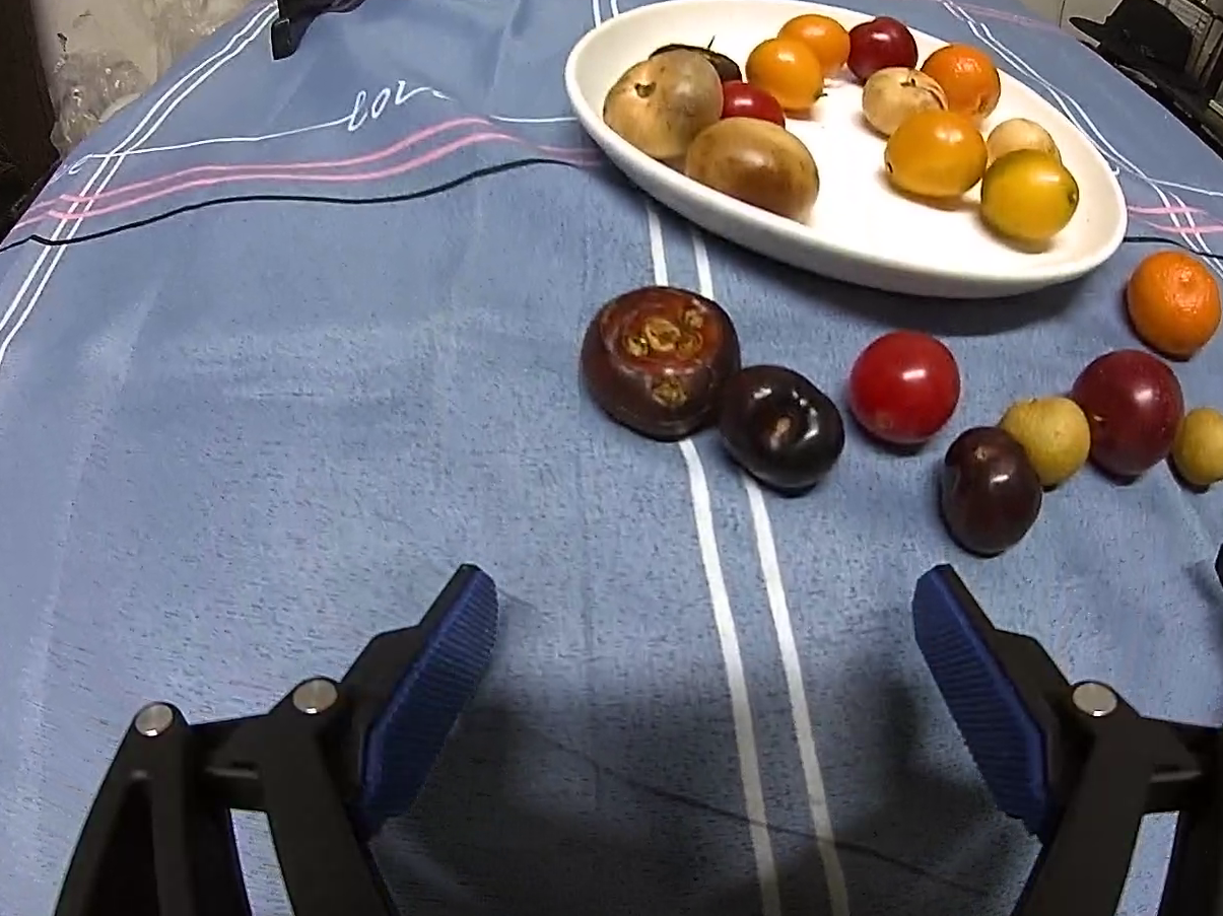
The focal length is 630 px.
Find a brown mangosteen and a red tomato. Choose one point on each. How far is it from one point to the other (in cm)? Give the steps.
Brown mangosteen: at (660, 361), depth: about 15.2 cm
Red tomato: at (903, 386), depth: about 15.3 cm
Difference across the image: about 6.2 cm
Depth difference = 15.3 - 15.2 = 0.1 cm
Distance = sqrt(difference across the image^2 + depth difference^2) = sqrt(6.2^2 + 0.1^2) = 6.2 cm
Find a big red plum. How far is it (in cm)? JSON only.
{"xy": [1127, 410], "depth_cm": 15.2}
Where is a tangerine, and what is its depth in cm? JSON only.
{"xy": [1172, 300], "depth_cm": 19.6}
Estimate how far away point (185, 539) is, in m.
0.12
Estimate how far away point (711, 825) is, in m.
0.10
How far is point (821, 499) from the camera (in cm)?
15.3
